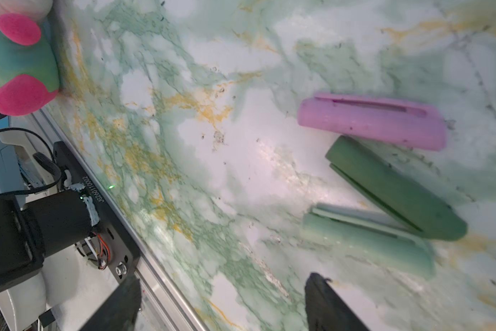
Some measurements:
If the end effector travels 2.4 centimeters straight along where it's pointed, does it stop short of the pink cap? Write 1 for yes and 0 for no.
1

How far from the tips of my gripper is the plush toy? (in cm)
The straight-line distance between the gripper tips and the plush toy is 29.6 centimeters.

What's the image-vertical offset of the pink cap from the gripper's line in the wrist camera? (in cm)
Viewed through the wrist-mounted camera, the pink cap is displaced vertically from the gripper's boresight by 5.1 centimeters up.

